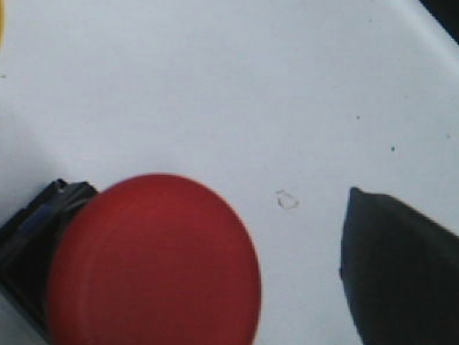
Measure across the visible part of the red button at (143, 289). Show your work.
True size ≈ 3.7 cm
Endpoints: (48, 289), (260, 289)
Apparent size = 260 − 48 = 212 px
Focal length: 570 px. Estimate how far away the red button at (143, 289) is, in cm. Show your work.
Distance from the camera = focal length × true size ÷ apparent size = 570 × 3.7 ÷ 212 = 9.9 cm
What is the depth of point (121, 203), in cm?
9.4
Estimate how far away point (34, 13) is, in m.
0.175
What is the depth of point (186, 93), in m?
0.192
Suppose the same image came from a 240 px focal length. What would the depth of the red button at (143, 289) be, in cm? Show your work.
Distance from the camera = focal length × true size ÷ apparent size = 240 × 3.7 ÷ 212 = 4.2 cm
